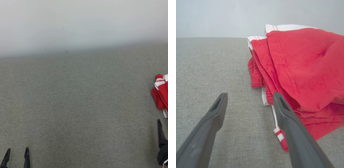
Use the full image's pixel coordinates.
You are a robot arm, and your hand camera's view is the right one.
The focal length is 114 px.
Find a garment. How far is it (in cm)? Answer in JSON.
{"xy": [314, 70], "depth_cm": 14.1}
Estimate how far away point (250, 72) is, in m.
0.22
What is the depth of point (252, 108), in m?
0.16
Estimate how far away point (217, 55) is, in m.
0.25
